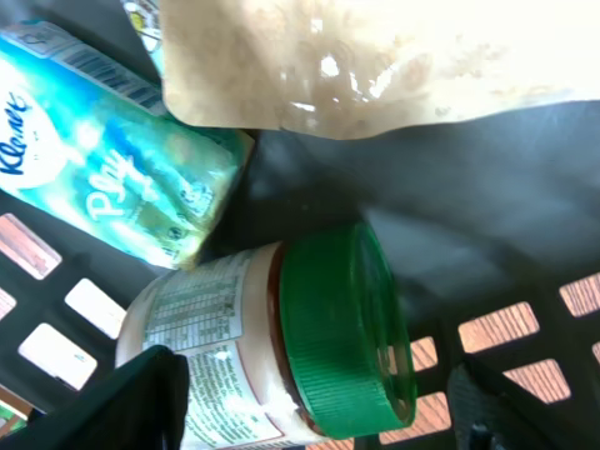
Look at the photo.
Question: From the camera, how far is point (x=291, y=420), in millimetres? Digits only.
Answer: 112

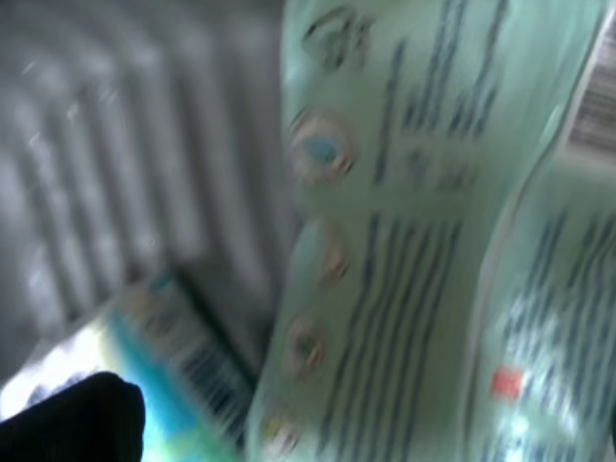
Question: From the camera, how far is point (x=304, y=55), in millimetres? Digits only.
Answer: 83

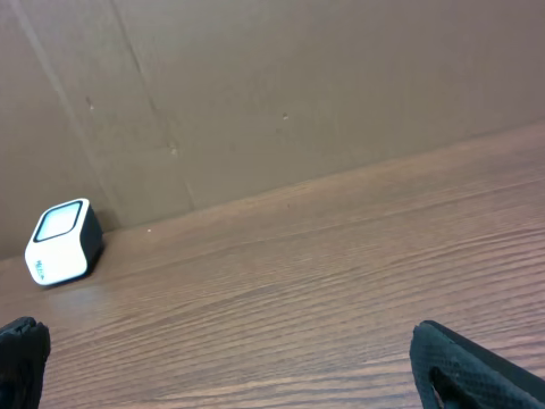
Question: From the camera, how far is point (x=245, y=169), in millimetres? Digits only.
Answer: 625

